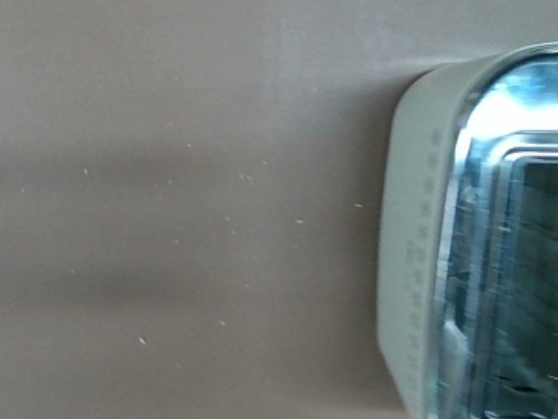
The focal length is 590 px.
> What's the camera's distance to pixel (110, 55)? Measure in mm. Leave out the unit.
463
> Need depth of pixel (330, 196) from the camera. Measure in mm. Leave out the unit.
483
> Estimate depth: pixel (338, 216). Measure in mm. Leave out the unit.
485
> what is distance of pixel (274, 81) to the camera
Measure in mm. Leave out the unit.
468
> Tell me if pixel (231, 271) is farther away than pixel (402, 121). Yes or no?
Yes.
